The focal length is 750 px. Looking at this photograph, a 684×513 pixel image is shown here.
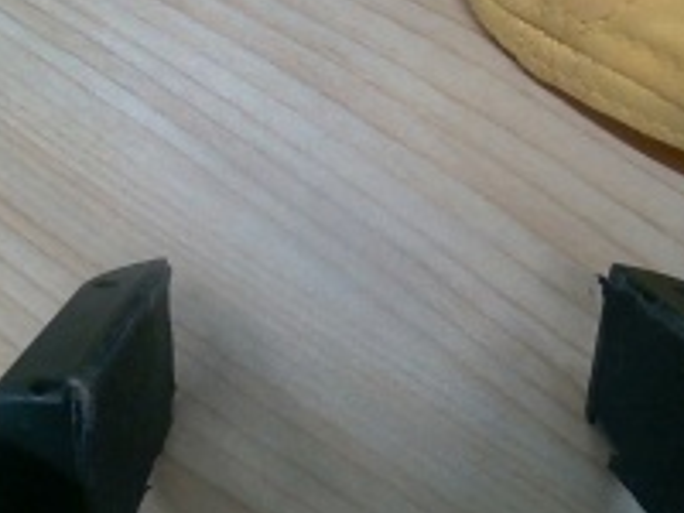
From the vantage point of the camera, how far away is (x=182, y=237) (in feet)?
0.39

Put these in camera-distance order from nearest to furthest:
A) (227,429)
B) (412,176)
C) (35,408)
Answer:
(35,408) < (227,429) < (412,176)

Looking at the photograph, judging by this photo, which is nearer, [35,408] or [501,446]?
[35,408]

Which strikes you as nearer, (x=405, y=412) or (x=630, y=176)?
(x=405, y=412)

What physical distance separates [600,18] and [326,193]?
51mm

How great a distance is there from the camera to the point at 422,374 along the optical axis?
0.365ft

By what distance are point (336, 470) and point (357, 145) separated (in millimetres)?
56

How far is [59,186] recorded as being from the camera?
124mm

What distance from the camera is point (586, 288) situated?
119 millimetres

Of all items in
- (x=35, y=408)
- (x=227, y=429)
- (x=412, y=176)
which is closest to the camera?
(x=35, y=408)

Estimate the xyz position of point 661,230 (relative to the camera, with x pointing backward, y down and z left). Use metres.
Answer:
(-0.124, -0.004, -0.052)

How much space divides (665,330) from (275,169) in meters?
0.07

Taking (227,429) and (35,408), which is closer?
(35,408)

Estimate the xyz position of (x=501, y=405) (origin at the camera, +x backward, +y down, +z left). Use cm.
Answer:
(-10.9, 2.2, -2.3)

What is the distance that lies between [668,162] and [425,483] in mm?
70

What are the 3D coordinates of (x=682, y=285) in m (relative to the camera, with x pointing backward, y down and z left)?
(-0.087, 0.003, -0.039)

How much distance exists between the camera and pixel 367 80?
0.447 feet

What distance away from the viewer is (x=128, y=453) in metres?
0.07

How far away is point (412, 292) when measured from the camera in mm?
117

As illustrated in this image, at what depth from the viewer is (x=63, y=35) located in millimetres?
139

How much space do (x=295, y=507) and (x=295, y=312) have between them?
0.03 meters

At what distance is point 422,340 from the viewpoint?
4.48 inches

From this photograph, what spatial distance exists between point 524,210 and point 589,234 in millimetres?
11
